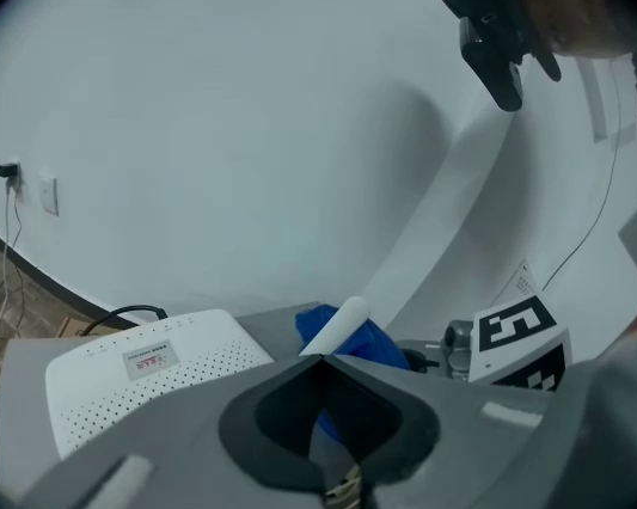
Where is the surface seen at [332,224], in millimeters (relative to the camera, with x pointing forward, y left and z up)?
(329, -26, 56)

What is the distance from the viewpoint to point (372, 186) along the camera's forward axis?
30.7 centimetres

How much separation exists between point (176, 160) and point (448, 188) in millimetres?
472

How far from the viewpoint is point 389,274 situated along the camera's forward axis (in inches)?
14.21

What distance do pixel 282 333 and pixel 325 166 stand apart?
26.5 centimetres

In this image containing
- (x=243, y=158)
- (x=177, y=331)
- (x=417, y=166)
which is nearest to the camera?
(x=177, y=331)

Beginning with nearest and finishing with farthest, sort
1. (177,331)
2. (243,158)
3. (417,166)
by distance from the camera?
(177,331) < (243,158) < (417,166)

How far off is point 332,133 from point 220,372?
0.34m

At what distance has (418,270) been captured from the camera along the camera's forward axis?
0.29 metres

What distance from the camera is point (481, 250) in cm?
25.7

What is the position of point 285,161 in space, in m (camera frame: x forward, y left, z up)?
(0.269, 0.053, 0.148)

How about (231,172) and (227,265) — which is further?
(227,265)

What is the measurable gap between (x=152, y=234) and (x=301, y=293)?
32.9 centimetres

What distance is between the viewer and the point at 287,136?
0.828ft

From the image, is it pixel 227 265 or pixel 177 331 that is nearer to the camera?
pixel 177 331

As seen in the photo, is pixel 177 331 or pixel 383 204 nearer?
pixel 177 331

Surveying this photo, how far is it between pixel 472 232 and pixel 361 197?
0.656 ft

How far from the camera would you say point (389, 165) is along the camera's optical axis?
29.3 centimetres

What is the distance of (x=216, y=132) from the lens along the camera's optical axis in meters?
0.23

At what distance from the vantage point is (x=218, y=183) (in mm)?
265

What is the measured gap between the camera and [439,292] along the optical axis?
28.7cm

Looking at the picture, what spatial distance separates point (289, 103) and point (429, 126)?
0.25 m

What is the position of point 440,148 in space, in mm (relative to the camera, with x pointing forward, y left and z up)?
(286, -236, 210)
